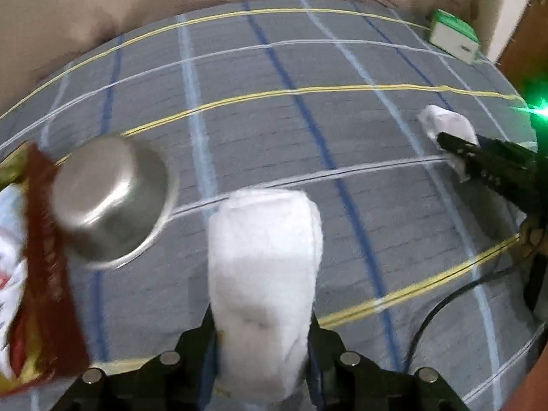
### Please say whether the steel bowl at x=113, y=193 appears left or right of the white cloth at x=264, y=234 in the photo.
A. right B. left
B

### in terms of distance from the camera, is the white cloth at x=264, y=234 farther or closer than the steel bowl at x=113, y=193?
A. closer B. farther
A

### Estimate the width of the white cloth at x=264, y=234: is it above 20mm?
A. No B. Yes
B

